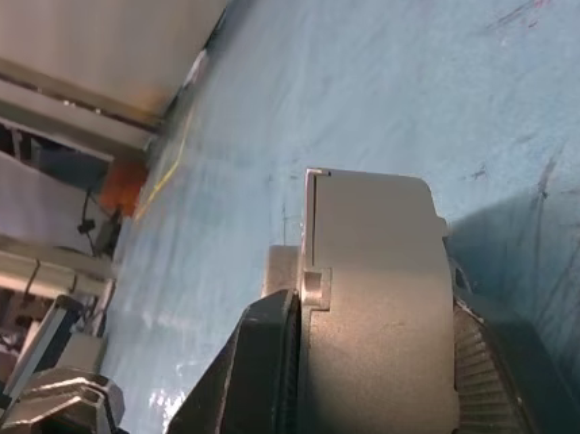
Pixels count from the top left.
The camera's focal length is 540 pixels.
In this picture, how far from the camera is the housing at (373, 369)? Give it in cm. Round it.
Around 8 centimeters.
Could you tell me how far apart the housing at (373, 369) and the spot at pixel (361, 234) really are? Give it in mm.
Just about 25 millimeters.
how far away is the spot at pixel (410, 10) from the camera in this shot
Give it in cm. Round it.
23 centimeters.
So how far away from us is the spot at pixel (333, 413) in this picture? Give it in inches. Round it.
I'd say 3 inches.
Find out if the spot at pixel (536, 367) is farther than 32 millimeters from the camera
Yes
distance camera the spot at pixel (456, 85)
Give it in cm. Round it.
It's roughly 17 centimeters from the lens.
